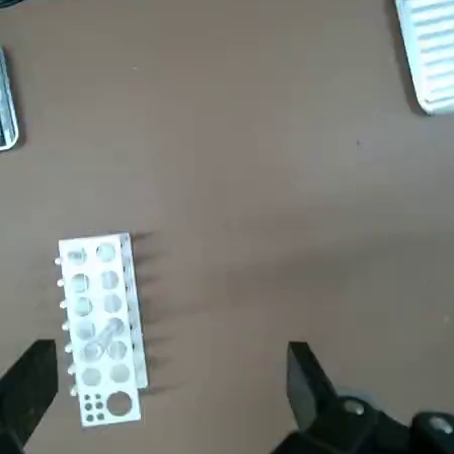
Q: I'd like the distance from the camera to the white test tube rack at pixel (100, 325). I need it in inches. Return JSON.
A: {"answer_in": 18.3}
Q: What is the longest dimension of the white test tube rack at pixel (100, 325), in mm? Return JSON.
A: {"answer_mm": 225}
